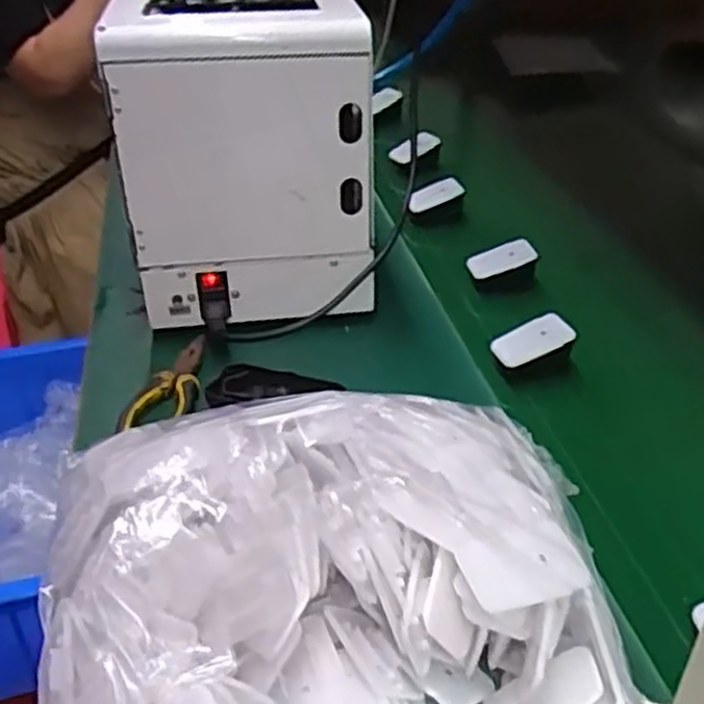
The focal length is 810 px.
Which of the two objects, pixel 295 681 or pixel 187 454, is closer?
pixel 295 681

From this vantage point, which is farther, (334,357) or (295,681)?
(334,357)

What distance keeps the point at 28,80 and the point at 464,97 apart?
3.048 ft

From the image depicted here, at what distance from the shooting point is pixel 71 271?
1.55 metres

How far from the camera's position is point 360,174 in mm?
706

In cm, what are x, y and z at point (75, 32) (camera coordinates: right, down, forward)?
(-37.7, -43.6, 112.3)

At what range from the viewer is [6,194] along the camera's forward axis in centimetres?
150.4

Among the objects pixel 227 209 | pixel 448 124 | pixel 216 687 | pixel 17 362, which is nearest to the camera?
pixel 216 687

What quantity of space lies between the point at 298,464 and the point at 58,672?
0.17 meters

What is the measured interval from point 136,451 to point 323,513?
162 millimetres

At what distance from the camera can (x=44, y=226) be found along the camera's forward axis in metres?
1.49

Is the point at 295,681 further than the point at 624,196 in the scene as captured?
No

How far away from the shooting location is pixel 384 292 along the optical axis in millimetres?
746

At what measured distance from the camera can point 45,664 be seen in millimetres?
440

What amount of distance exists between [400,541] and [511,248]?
0.45m

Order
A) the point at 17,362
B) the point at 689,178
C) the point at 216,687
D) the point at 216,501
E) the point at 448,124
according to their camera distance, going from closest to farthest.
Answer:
the point at 216,687 < the point at 216,501 < the point at 17,362 < the point at 689,178 < the point at 448,124

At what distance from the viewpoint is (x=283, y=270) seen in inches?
29.49

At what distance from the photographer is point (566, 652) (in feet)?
1.41

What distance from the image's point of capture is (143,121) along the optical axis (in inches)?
26.14

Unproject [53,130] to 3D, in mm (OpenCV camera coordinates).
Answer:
(-499, -370, 1377)

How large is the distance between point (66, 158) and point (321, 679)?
1.22 meters

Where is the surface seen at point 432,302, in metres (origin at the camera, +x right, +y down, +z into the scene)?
(0.072, -0.044, 0.719)

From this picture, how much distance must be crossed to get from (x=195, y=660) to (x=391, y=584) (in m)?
0.11
